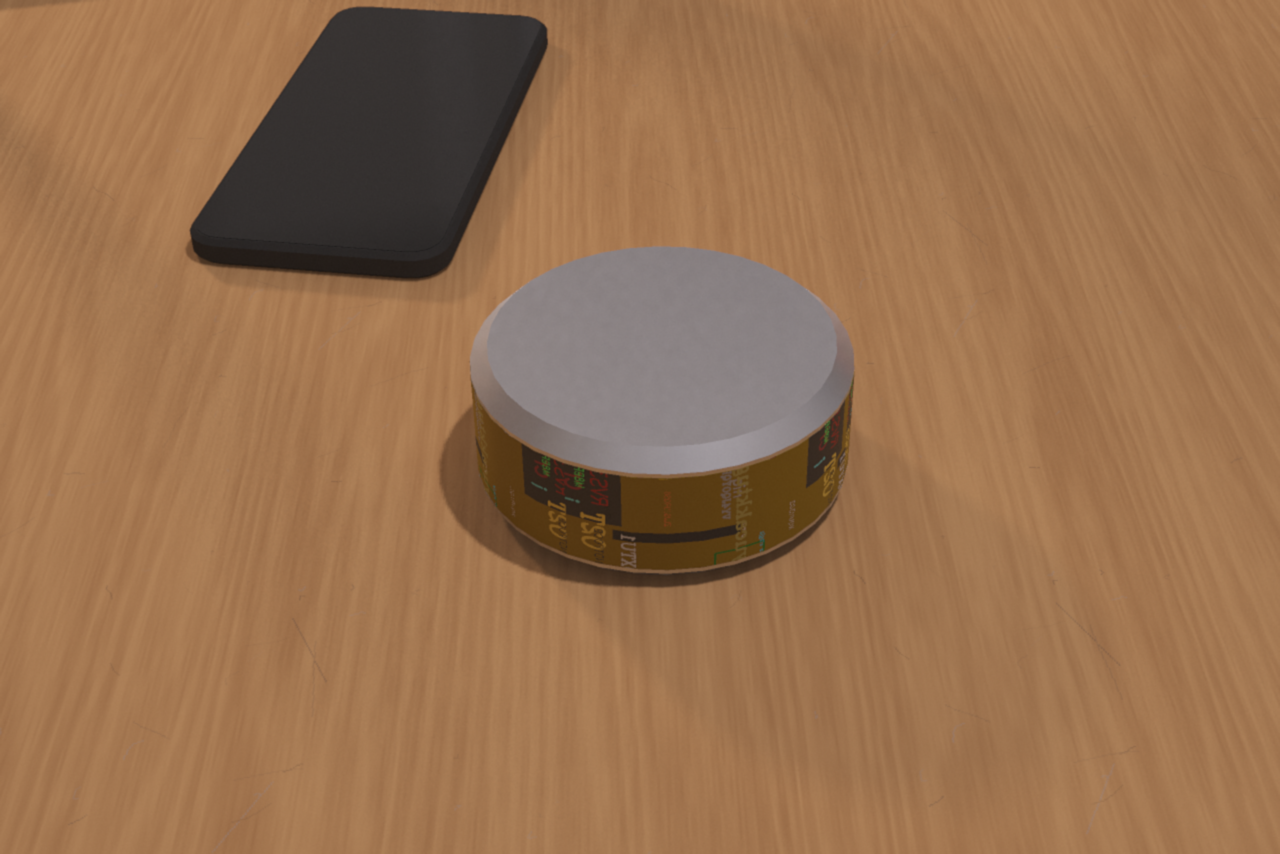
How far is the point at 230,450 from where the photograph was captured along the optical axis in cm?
43.2

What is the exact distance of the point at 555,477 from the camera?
0.382m

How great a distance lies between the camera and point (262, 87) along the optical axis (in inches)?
22.80

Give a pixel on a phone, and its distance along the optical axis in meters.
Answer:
(376, 145), 0.531 meters

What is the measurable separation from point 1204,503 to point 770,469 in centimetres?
10.5

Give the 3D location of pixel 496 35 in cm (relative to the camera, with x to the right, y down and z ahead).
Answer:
(-4.6, -12.5, 58.8)

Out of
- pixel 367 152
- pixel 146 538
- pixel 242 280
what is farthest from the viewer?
pixel 367 152

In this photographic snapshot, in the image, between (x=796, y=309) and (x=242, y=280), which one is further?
(x=242, y=280)

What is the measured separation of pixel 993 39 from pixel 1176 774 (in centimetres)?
31.7

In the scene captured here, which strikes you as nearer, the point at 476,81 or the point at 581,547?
the point at 581,547

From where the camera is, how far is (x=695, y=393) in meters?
0.389

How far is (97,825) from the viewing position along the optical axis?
34.2cm

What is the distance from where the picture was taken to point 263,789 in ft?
1.144

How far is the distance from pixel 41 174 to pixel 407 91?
110 millimetres

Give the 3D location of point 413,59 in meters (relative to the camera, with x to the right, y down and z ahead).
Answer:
(-0.071, -0.115, 0.575)

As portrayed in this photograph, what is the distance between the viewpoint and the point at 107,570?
39.9 centimetres

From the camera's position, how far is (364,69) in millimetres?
570

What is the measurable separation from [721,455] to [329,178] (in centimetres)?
19.1
